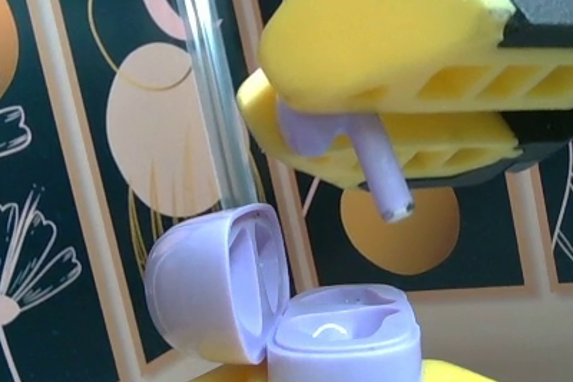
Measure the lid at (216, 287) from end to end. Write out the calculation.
True span: about 1.9 cm
Opposite edges: (207, 216), (227, 362)
Apparent span = sqrt((227 - 207)^2 + (362 - 216)^2) = 147 px
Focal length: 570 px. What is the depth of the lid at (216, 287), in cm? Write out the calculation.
Depth = focal length * true span / apparent span = 570 * 1.9 / 147 = 7.4 cm
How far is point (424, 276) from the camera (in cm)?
79.6
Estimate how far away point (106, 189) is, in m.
0.697
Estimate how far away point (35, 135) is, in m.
0.622
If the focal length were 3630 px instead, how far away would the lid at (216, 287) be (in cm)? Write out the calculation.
Depth = focal length * true span / apparent span = 3630 * 1.9 / 147 = 46.9 cm
